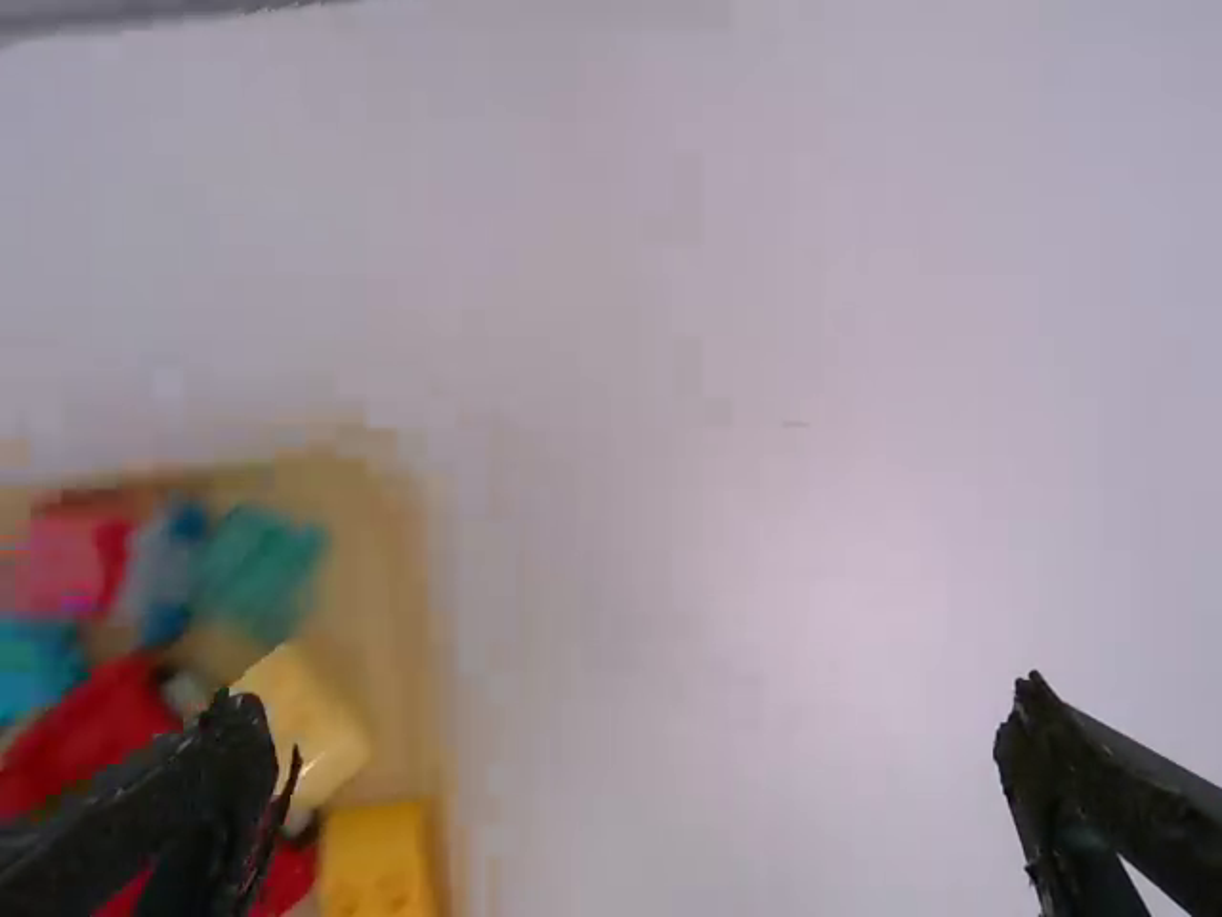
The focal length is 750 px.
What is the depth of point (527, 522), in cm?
26.6
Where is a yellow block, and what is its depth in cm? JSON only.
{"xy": [375, 845], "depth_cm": 23.6}
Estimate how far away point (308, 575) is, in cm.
25.7
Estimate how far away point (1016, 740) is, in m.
0.09
